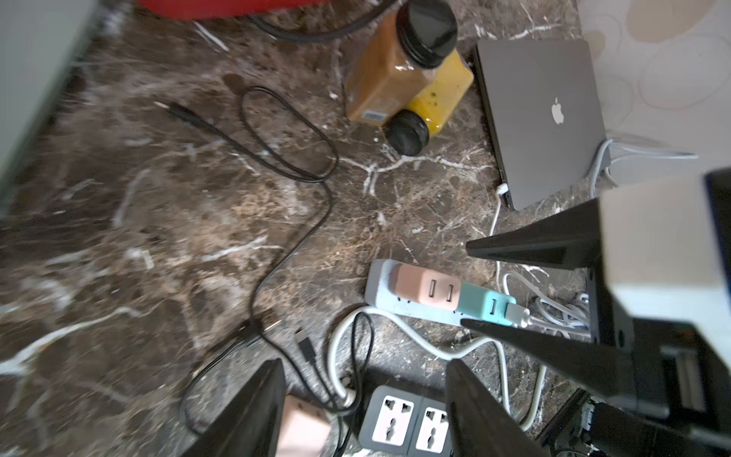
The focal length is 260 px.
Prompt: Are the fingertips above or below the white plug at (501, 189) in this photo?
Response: In the photo, the fingertips are below the white plug at (501, 189).

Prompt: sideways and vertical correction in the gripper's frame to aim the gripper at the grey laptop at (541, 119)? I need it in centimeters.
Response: Move 26.7 centimeters right and 5.2 centimeters up.

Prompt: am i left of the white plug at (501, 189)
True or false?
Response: true

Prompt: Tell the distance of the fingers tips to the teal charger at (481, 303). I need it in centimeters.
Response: Approximately 15.9 centimeters.

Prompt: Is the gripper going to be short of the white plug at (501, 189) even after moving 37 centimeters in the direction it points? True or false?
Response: false

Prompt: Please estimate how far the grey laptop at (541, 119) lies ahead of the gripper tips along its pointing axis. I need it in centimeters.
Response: That'd be 34.5 centimeters.

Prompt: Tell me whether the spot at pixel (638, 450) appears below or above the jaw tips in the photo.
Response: The spot at pixel (638, 450) appears below the jaw tips in the photo.

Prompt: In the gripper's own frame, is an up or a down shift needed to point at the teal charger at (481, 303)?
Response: You'd move down.

